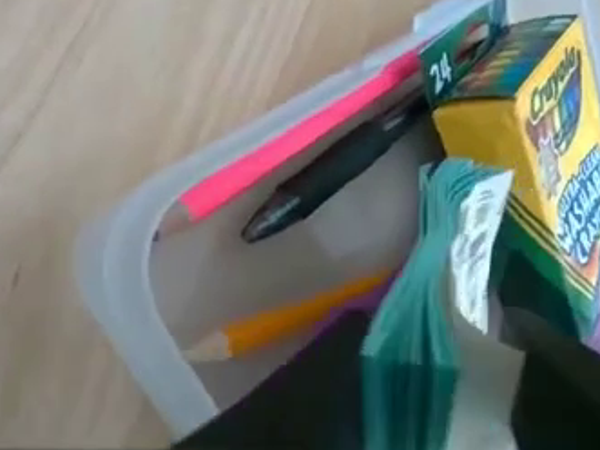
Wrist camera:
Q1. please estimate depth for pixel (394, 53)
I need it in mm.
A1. 157

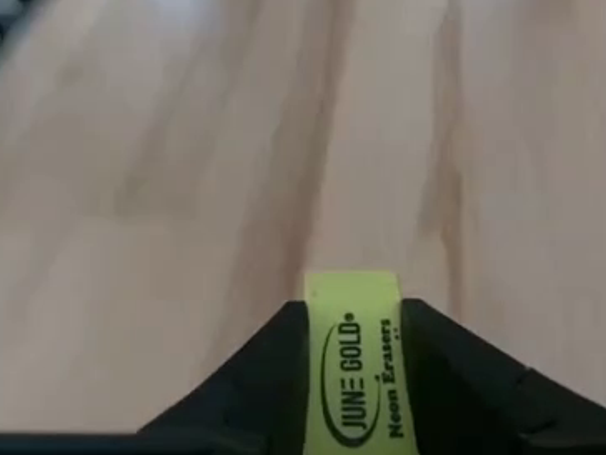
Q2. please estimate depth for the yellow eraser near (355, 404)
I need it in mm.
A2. 97

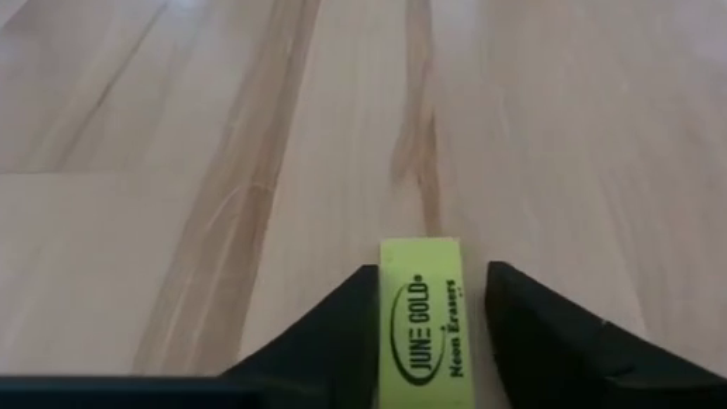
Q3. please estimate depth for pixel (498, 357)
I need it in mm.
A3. 91

